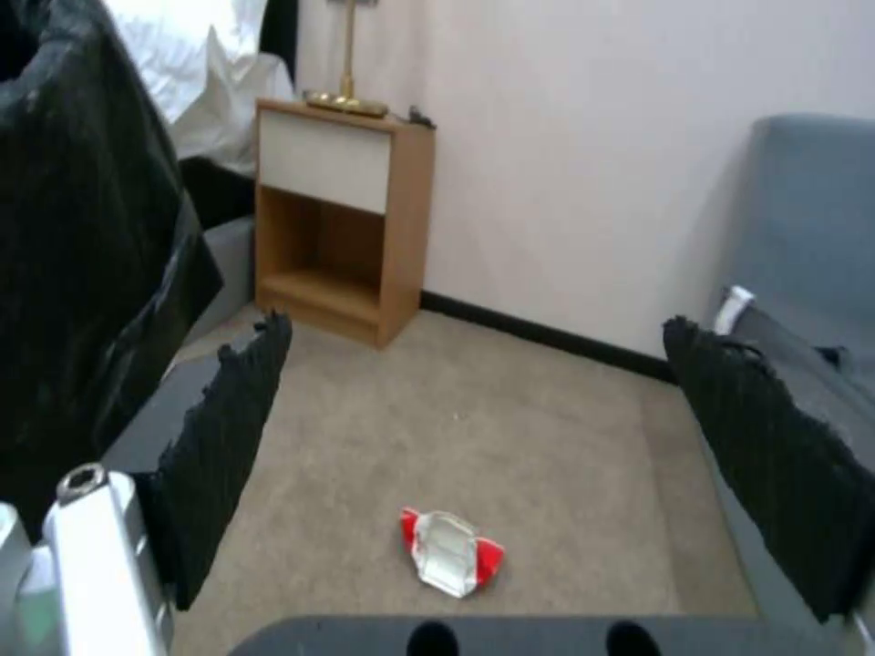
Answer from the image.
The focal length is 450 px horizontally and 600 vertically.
how long the packet in real life
[A] 0.23 metres
[B] 0.09 metres
[C] 0.14 metres
[C] 0.14 metres
